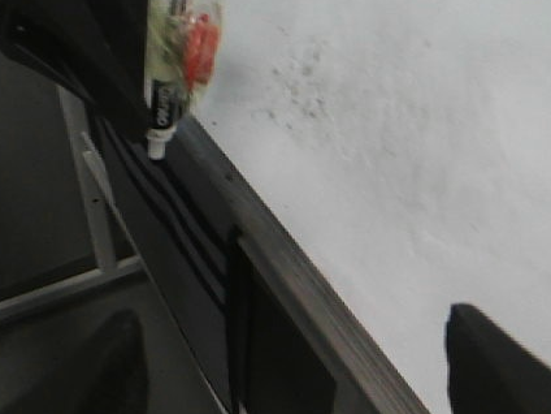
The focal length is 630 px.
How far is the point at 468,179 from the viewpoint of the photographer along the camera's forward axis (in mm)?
284

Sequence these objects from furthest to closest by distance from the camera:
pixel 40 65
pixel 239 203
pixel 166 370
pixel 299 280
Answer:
pixel 166 370 > pixel 239 203 > pixel 299 280 > pixel 40 65

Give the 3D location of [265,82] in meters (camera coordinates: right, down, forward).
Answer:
(-0.006, -0.076, 0.387)

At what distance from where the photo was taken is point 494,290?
0.265 metres

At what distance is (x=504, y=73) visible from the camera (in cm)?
28.3

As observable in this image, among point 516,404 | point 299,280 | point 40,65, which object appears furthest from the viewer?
point 299,280

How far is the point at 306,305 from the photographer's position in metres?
0.317

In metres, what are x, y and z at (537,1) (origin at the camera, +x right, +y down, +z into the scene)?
(0.117, -0.092, 0.279)

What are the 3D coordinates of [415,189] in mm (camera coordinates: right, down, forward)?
(67, -8, 301)

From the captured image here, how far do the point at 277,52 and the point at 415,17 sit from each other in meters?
0.095

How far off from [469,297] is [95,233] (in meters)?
1.093

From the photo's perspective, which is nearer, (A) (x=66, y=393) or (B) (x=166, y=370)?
(A) (x=66, y=393)

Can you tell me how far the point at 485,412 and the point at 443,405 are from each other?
18.5 cm

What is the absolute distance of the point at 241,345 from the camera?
58.4 centimetres

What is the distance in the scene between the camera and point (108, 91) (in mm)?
249

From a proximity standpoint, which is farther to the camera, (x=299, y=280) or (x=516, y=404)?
(x=299, y=280)

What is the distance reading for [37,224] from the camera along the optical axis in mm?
1199

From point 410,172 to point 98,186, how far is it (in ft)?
3.118

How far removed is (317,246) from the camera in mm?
330

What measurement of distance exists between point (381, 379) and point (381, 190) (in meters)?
0.089

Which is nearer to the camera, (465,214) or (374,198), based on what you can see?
(465,214)

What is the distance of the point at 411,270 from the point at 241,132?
14.9 cm

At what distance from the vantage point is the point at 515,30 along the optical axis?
0.284 m
